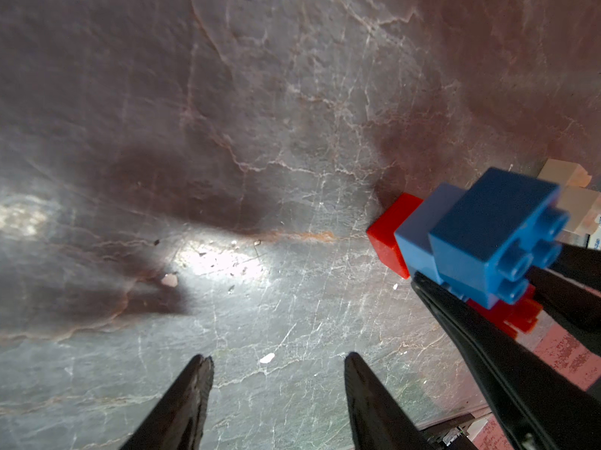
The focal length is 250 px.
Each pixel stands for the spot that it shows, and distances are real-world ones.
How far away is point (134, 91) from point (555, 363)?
87.8 centimetres

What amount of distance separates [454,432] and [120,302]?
1.838 ft

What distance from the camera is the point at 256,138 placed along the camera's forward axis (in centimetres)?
9.3

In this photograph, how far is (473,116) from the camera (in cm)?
15.7

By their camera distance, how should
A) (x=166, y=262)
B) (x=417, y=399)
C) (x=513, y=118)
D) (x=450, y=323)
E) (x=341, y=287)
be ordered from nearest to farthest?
(x=166, y=262) → (x=450, y=323) → (x=341, y=287) → (x=513, y=118) → (x=417, y=399)

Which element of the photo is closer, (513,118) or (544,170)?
(513,118)

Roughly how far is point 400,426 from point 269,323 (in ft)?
0.27

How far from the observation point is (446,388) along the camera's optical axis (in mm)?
372

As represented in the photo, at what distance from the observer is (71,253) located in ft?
0.24

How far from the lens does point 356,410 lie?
85 mm

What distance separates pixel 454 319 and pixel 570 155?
25.2cm

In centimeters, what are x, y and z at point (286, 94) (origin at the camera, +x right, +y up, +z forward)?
(-0.6, 4.5, 9.3)

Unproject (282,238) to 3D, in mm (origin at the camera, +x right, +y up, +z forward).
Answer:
(-9, -6, 118)

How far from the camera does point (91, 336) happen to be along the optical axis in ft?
0.29

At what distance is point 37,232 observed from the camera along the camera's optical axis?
0.222 feet

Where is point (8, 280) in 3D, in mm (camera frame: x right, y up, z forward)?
(-89, -16, 68)

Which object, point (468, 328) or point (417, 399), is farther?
point (417, 399)

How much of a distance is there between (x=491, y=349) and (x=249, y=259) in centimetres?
9.7

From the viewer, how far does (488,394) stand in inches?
4.83

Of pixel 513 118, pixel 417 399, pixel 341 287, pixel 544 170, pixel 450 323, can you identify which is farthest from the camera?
pixel 417 399

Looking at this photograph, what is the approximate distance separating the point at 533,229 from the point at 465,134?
0.09 metres

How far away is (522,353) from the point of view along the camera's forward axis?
0.312 feet
